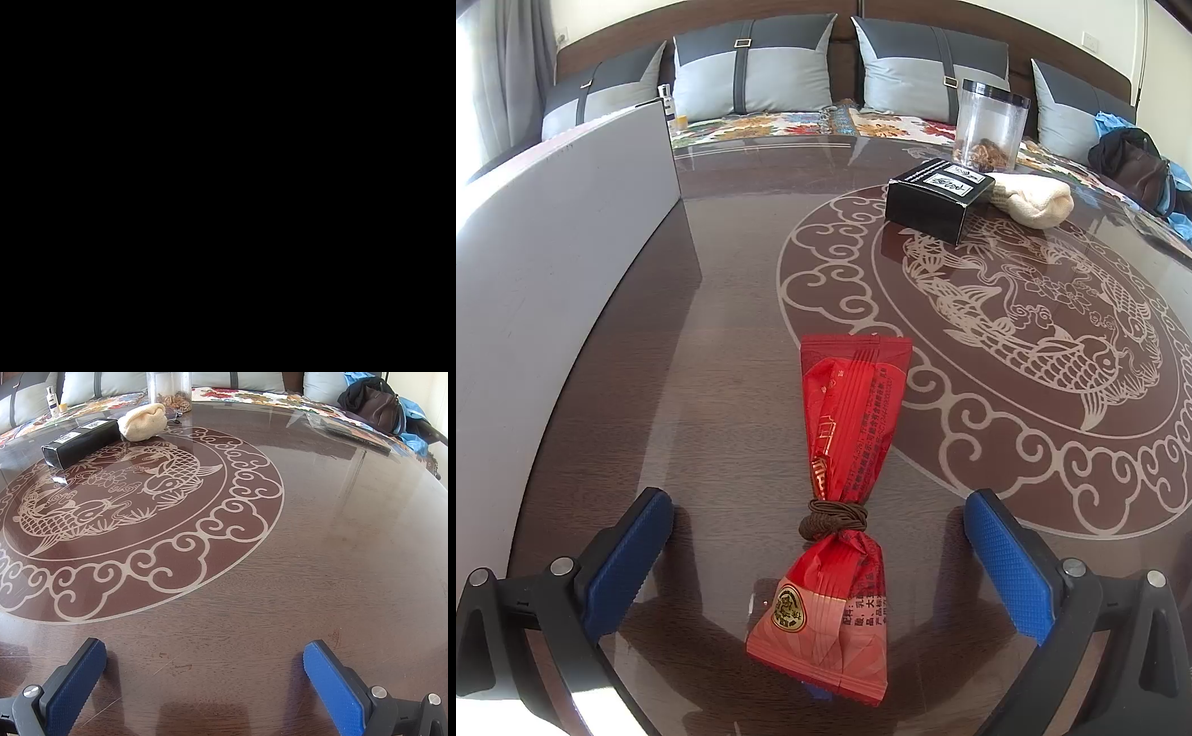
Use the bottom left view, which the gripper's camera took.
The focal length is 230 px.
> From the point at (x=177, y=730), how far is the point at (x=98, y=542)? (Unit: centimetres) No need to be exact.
I'd say 14 cm.
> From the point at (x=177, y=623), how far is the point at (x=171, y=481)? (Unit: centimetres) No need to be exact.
I'd say 14 cm.
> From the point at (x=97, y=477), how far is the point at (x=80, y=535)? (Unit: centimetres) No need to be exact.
I'd say 9 cm.
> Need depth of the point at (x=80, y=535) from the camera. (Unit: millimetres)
The point at (x=80, y=535) sits about 159 mm away.
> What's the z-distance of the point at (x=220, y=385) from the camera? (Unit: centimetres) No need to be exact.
It's about 95 cm away.
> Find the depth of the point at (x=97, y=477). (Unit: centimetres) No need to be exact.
The point at (x=97, y=477) sits about 22 cm away.
